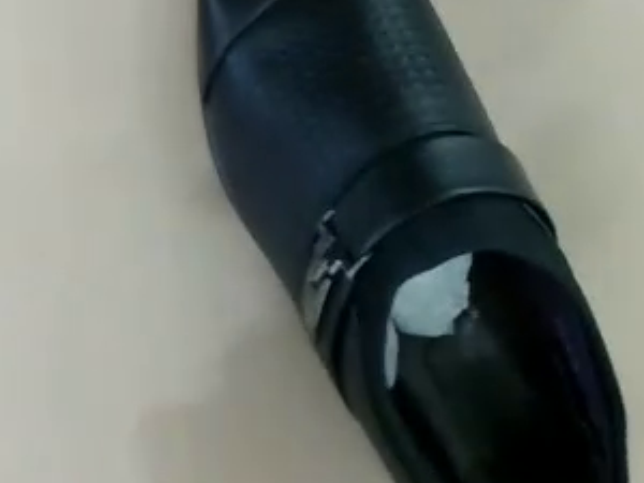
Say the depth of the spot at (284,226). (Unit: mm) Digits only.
247
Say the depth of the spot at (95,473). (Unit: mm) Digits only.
287
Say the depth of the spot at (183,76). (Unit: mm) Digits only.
293
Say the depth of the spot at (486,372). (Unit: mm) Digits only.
217
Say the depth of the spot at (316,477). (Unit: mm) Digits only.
296
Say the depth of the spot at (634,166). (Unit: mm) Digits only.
311
